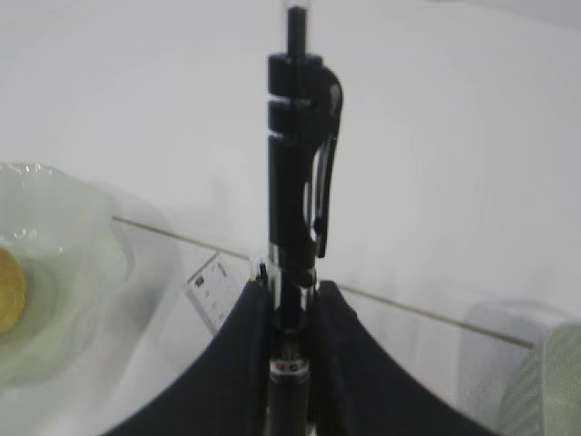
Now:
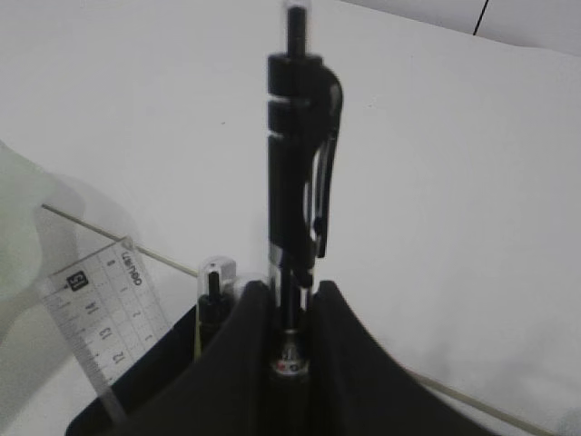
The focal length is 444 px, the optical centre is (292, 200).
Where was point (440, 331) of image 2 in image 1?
[389, 264]
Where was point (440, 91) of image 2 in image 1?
[379, 65]
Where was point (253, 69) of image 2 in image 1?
[222, 61]
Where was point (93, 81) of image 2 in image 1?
[88, 90]
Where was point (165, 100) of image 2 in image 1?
[156, 102]
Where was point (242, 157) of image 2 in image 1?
[231, 148]
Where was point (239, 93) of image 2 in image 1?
[215, 87]
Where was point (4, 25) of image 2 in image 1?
out of view
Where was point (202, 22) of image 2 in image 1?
[166, 13]
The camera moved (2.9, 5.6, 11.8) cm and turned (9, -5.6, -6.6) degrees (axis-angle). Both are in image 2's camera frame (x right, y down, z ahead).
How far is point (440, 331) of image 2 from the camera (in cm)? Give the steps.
In image 1: (389, 264)
Lens distortion: small
With the camera's turn undone = (389, 264) rotated by (-9, 5.6, 6.6) degrees = (428, 354)
Parallax in y = 354 - 331 = 23 px
Pixels from centre = 354 - 200 = 154 px
Depth = (focal length * move down - pixels from centre * move ahead) / parallax = (444 * 5.6 - 154 * 11.8) / 23 = (2486.4 - 1817.2) / 23 = 669.2 / 23 = 29.1 cm
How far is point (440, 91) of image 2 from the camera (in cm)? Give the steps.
In image 1: (379, 65)
Lens distortion: small
With the camera's turn undone = (379, 65) rotated by (-9, 5.6, 6.6) degrees = (432, 149)
Parallax in y = 149 - 91 = 58 px
Pixels from centre = 149 - 200 = -51 px
Depth = (focal length * move down - pixels from centre * move ahead) / parallax = (444 * 5.6 - (-51) * 11.8) / 58 = (2486.4 - (-601.8)) / 58 = 3088.2 / 58 = 53.2 cm
